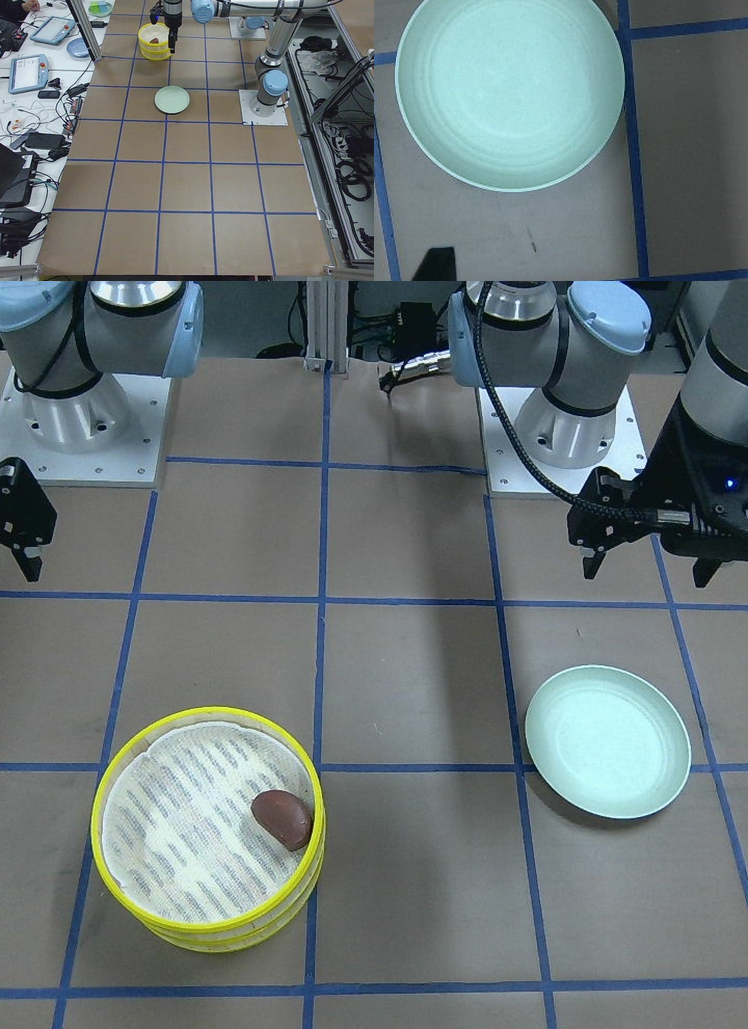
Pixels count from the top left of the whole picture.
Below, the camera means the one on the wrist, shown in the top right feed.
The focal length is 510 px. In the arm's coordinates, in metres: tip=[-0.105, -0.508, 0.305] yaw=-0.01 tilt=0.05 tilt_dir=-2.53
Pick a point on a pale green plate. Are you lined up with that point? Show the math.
Pale green plate: at (508, 76)
Spot straight below the gripper: (595, 94)
Gap right in the image ≈ -0.080 m
Gap up in the image ≈ 0.016 m
Image right, in the arm's axes = (cos(yaw), sin(yaw)) = (cos(-0.01), sin(-0.01)) = (1.000, -0.010)
Image up, in the arm's axes = (-sin(yaw), cos(yaw)) = (0.010, 1.000)
Move = gap right * image right + gap up * image up = -0.080 * (1.000, -0.010) + 0.016 * (0.010, 1.000) = (-0.080, 0.017) m
New position = tip + move = (-0.105, -0.508) + (-0.080, 0.017) = (-0.185, -0.491) m
Length of the move = sqrt((-0.080)^2 + 0.017^2) = 0.082 m
Lined up (within 0.02 m)? 0.082 >= 0.02, so no
